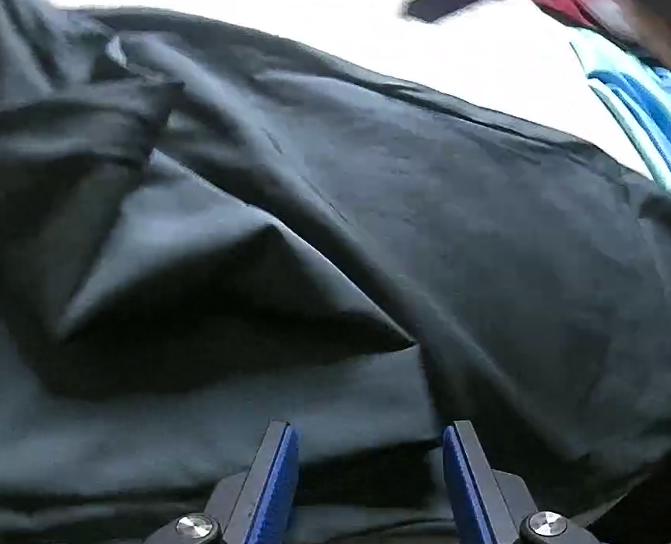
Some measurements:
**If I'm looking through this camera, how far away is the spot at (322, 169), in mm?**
Roughly 186 millimetres.

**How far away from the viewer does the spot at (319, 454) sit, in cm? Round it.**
Roughly 13 centimetres.

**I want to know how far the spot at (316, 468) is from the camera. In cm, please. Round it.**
Roughly 13 centimetres.

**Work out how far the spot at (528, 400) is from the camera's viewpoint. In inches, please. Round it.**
Roughly 6 inches.

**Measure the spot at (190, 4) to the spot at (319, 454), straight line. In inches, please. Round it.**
Roughly 10 inches.

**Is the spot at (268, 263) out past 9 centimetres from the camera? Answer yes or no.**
Yes.

